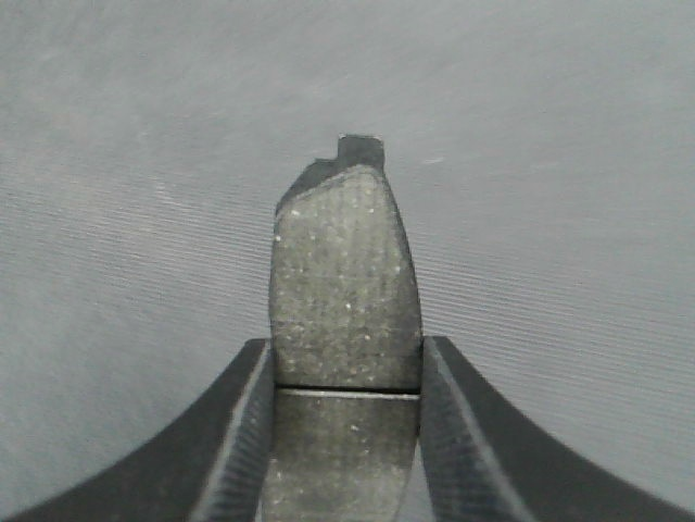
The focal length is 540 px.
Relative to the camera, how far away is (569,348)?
24.7 centimetres

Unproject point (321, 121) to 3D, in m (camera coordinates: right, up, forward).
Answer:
(-0.014, 0.070, 0.306)

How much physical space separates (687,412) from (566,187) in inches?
4.58

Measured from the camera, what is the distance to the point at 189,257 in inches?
10.99

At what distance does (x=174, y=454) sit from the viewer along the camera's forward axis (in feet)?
0.239

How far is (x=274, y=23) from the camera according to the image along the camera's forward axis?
13.28 inches

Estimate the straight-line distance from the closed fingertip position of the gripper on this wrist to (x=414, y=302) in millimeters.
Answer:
23

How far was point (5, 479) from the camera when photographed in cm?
24.4

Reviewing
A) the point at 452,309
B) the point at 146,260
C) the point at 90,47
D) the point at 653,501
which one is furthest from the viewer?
the point at 90,47

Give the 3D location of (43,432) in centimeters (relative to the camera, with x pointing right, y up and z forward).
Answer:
(-14.0, -8.7, 25.1)

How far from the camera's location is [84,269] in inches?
11.06

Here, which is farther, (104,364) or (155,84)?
(155,84)

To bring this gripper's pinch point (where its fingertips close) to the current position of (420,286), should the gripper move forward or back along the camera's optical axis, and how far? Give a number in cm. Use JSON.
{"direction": "forward", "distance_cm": 14.3}

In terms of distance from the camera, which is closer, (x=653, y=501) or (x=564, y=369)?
(x=653, y=501)

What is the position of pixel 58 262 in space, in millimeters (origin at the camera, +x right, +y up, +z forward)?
(-151, -10, 284)

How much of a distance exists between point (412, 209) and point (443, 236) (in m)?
0.022

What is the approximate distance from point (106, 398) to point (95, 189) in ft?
0.378

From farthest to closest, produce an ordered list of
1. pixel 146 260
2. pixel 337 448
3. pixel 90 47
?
pixel 90 47 → pixel 146 260 → pixel 337 448

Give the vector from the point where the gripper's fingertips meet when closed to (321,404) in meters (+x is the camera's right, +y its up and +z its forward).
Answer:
(-0.006, -0.006, 0.002)

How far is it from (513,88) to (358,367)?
235 millimetres

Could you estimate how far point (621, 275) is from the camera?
0.258 m

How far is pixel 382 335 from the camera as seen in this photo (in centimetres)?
12.1

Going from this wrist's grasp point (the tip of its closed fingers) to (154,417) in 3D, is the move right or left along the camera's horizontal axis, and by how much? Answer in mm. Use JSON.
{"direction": "left", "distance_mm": 89}

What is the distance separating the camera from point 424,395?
112 millimetres

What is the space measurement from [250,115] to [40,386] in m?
0.177

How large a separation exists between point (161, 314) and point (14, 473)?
93 mm

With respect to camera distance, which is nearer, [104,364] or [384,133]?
[104,364]
